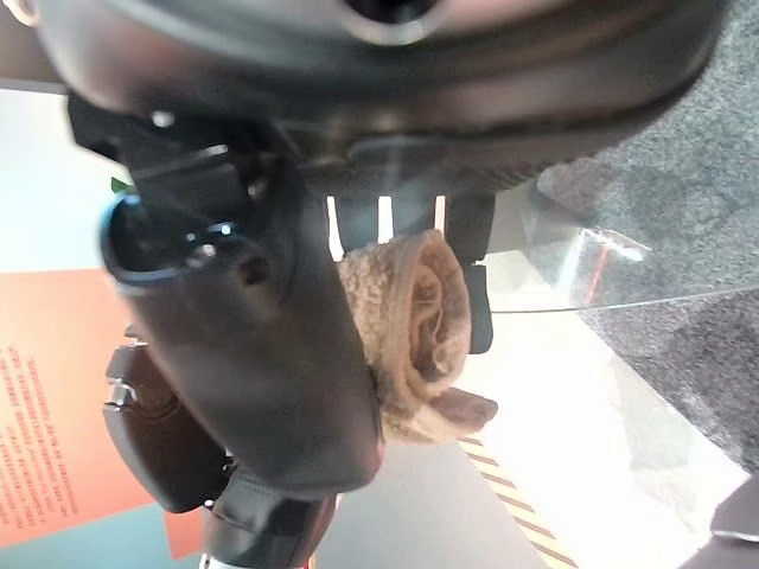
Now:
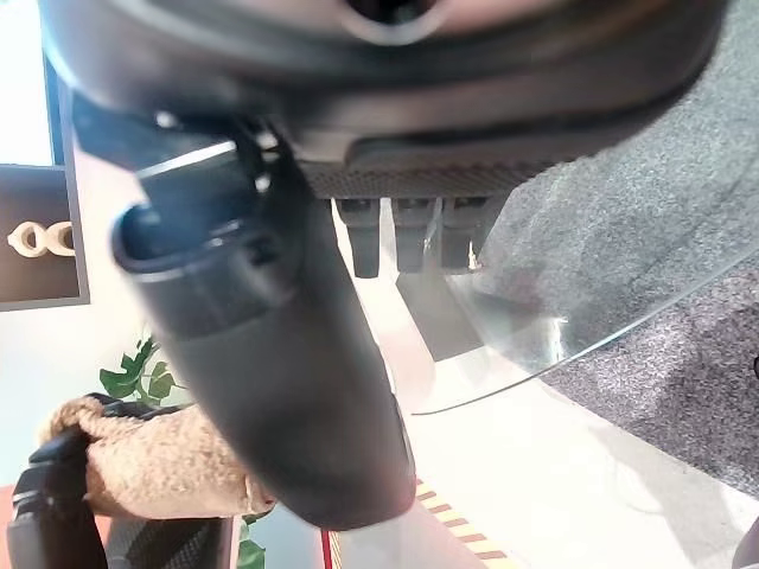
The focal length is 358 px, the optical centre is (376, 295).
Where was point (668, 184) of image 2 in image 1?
out of view
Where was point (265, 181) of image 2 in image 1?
on the gripper
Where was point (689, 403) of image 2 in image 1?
[704, 356]
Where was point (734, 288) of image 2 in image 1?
out of view
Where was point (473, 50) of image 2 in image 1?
on the gripper
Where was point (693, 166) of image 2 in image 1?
out of view
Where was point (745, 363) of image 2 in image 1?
out of view
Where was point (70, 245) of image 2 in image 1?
hidden
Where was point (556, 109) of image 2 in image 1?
on the gripper
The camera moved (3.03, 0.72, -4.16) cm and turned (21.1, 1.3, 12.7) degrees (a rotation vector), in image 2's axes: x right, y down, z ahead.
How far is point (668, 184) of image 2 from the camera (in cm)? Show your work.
Match in image 1: out of view, so can't triangulate
Depth ~ 52.7 cm
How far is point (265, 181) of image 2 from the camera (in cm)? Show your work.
Match in image 1: it moves with the camera, so can't triangulate
Depth ~ 5.9 cm
